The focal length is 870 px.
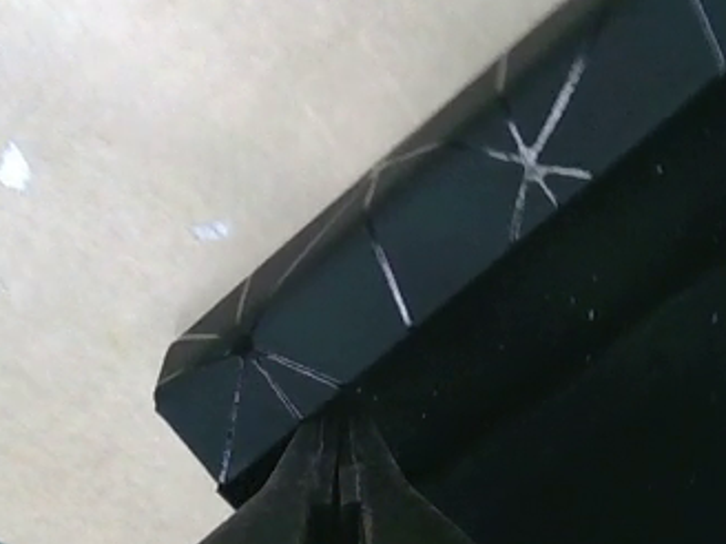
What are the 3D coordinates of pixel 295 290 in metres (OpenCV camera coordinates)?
(-0.011, 0.003, 0.147)

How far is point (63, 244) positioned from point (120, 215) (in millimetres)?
12

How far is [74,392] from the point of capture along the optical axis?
171 millimetres

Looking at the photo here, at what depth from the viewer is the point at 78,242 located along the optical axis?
0.162m

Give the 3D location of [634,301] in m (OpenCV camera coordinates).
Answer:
(0.052, 0.006, 0.168)

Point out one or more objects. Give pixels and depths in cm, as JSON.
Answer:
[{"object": "black case", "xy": [507, 220], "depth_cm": 14.8}]

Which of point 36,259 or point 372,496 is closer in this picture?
point 372,496

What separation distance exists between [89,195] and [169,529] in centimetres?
7.3

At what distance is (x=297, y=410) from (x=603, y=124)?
70 mm

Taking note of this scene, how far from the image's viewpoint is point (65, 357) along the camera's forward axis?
168 millimetres

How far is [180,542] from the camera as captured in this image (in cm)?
18.2

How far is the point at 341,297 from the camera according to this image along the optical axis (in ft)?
0.483

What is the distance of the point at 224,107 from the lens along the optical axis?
156mm

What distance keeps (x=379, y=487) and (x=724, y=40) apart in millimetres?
89

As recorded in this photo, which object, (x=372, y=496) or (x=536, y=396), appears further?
(x=536, y=396)

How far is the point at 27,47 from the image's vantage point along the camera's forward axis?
5.96 inches

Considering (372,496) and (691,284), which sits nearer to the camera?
(372,496)

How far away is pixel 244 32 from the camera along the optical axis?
15.2cm
